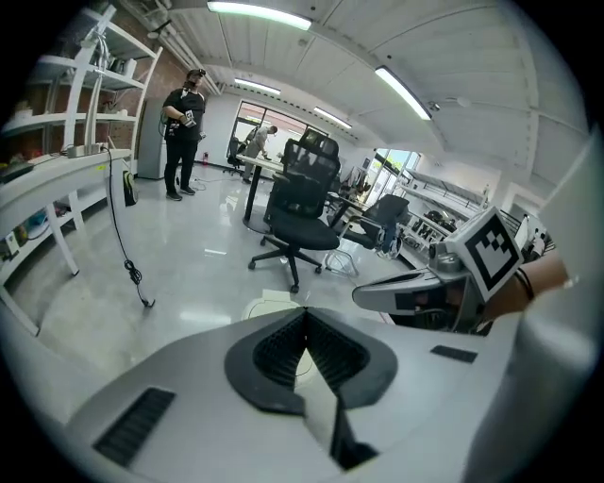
pixel (394, 133) vs the black office chair at (299, 212) depth delta - 160 cm
pixel (272, 280) z distance from camera - 106 cm
farthest of pixel (335, 254) and pixel (292, 159) - Pixel (335, 254)
pixel (315, 207) distance to camera - 125 cm
